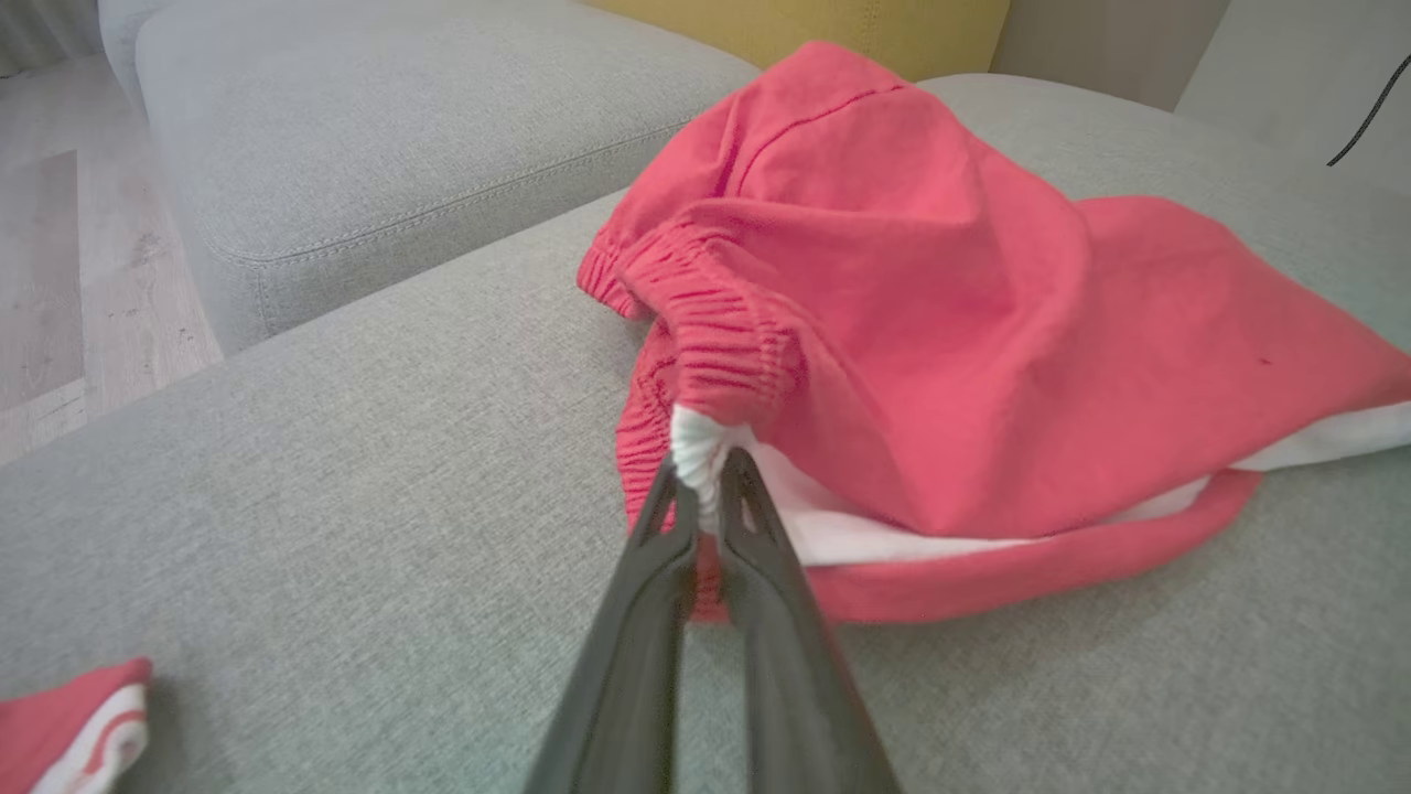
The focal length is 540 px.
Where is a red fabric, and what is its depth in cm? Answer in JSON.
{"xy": [1011, 354], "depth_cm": 13.8}
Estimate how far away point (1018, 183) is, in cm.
16.7
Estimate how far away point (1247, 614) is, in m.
0.133
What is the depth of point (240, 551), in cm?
14.7
